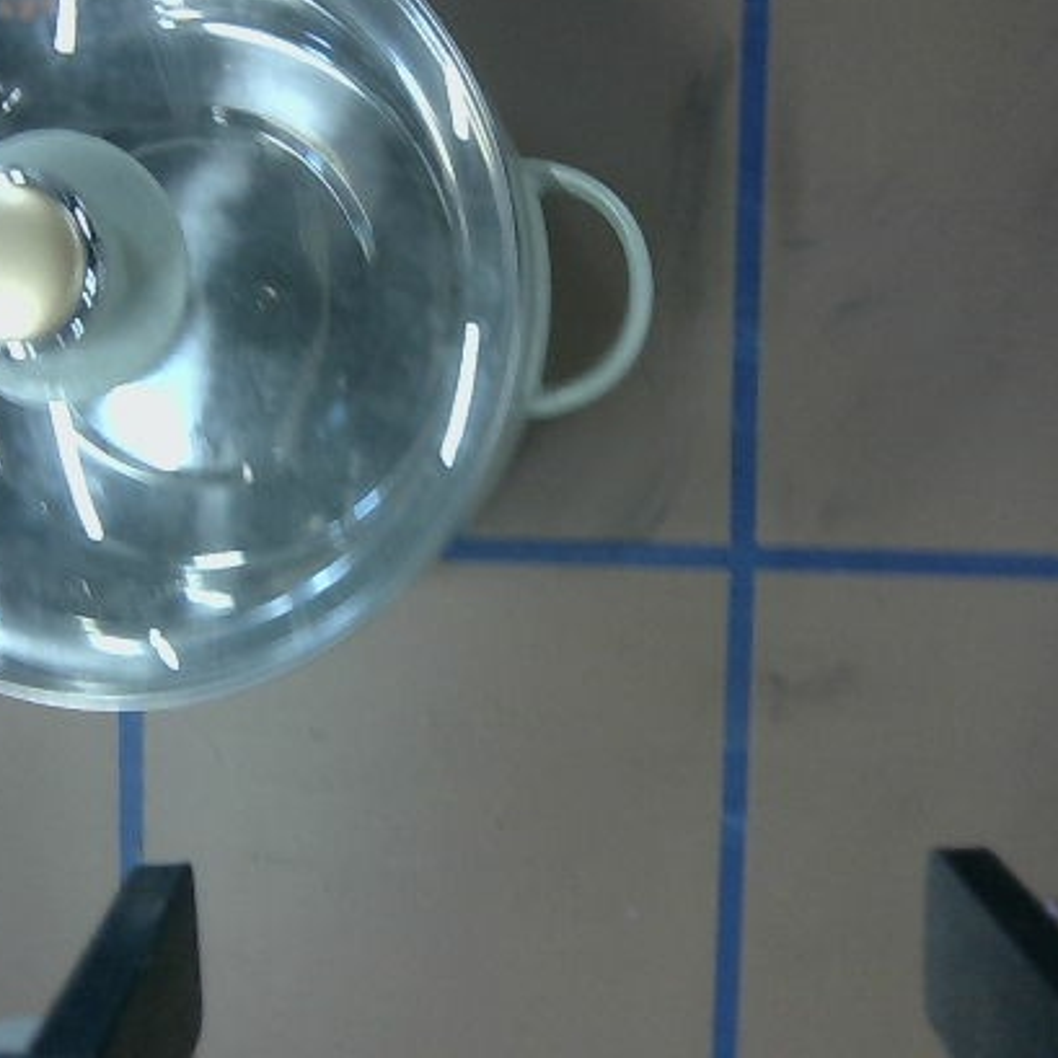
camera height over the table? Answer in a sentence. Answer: The lens's height over the table is 47.0 centimetres.
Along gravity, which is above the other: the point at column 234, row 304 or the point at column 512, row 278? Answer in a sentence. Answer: Of the point at column 234, row 304 and the point at column 512, row 278, the point at column 512, row 278 is higher.
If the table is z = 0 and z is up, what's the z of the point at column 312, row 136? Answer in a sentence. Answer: Relative to the table, the height of the point at column 312, row 136 is 6.3 centimetres.
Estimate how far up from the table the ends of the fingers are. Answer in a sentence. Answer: The tool tip's height over the table is 31.5 centimetres.
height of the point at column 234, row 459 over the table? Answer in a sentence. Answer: The point at column 234, row 459 is 6.2 centimetres above the table.
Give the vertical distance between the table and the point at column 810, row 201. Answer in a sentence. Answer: Measured up from the table, the point at column 810, row 201 is at 0.0 centimetres.
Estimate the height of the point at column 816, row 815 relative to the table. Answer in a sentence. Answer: Measured up from the table, the point at column 816, row 815 is at 0.0 centimetres.
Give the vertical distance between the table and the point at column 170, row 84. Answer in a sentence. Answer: The point at column 170, row 84 is 6.7 centimetres above the table.
